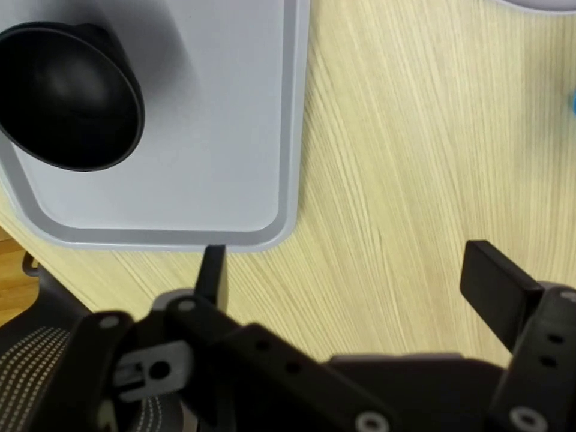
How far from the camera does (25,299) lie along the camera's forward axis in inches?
67.46

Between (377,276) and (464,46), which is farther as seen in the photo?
(377,276)

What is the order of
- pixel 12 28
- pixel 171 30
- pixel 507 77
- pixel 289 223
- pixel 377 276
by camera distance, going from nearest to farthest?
pixel 12 28 < pixel 171 30 < pixel 507 77 < pixel 289 223 < pixel 377 276

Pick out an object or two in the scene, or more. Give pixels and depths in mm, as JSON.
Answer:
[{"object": "black bowl", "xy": [66, 102], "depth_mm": 371}]

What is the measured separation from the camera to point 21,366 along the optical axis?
0.835 meters

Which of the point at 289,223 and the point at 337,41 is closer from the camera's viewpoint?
the point at 337,41

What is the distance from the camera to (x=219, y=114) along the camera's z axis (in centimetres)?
40.3

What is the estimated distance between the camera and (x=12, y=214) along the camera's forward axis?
1.576 feet

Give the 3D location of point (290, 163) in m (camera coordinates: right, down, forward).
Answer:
(0.002, -0.051, 0.423)

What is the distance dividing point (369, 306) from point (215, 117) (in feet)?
1.116

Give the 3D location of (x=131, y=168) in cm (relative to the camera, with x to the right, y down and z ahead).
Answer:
(-16.1, -4.9, 44.1)

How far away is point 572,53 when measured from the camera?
376 mm

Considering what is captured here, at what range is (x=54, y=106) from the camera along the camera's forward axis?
369 mm

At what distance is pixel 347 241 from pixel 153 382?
1.414 feet

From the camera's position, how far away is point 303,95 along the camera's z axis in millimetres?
378

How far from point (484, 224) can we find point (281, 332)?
30.9 cm

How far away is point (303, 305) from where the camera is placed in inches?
23.53

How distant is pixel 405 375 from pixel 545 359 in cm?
2.6
